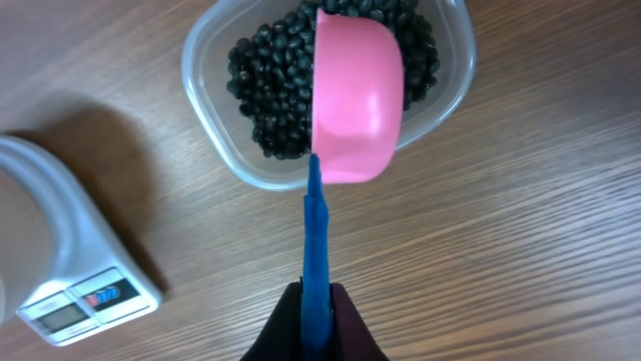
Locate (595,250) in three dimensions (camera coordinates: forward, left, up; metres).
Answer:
(0.265, -0.229, -0.058)

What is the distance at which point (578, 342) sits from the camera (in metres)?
0.293

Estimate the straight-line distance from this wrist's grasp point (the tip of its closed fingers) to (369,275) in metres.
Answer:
0.217

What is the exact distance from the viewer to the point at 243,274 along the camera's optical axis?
0.318 meters

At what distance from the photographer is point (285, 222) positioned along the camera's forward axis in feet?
0.966

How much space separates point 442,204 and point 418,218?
0.023 meters

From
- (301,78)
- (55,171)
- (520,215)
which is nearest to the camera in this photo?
(301,78)

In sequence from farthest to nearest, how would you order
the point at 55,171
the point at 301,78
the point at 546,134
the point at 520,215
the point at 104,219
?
the point at 104,219, the point at 55,171, the point at 520,215, the point at 546,134, the point at 301,78

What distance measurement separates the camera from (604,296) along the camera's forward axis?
0.276 m

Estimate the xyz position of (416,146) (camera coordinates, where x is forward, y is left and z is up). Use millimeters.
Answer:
(259, -79, 26)

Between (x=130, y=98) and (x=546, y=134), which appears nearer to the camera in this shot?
(x=546, y=134)

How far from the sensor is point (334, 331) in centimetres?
6.8

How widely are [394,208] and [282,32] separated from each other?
0.535ft

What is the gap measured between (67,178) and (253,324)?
0.736 ft

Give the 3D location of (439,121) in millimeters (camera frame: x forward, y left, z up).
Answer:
(183, -69, 33)

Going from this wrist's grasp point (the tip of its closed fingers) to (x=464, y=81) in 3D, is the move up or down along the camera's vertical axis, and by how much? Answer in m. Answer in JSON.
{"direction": "up", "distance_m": 0.088}

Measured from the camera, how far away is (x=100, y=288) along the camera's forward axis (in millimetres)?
319

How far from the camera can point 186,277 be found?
0.328 m

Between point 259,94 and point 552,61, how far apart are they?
20.7 cm

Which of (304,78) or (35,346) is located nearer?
(304,78)

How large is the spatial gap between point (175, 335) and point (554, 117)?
1.354 ft

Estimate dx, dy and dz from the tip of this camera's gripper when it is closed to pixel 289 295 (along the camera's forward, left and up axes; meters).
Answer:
(-0.013, 0.007, 0.006)

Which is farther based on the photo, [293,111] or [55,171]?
[55,171]

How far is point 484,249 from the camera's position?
278 mm

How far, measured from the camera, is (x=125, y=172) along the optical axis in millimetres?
300

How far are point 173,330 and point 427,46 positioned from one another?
0.367 metres

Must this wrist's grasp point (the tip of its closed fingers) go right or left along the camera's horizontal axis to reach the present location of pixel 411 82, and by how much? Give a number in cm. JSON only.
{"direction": "right", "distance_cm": 5.9}
